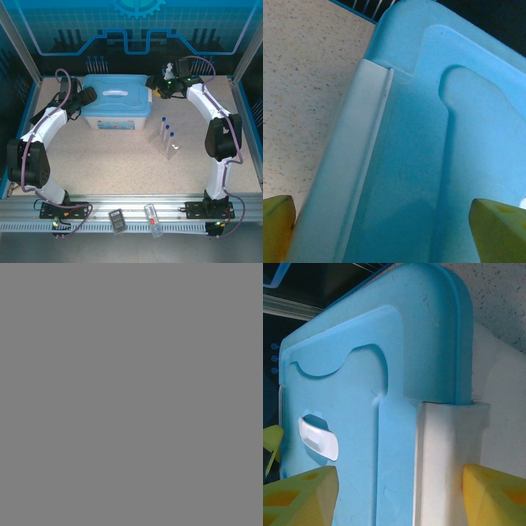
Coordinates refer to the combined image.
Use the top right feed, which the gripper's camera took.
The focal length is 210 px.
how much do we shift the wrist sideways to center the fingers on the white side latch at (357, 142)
left by 1.0 centimeters
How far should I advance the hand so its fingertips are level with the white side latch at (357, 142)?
0.9 centimeters
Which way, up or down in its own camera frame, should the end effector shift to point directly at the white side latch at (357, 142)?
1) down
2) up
2) up
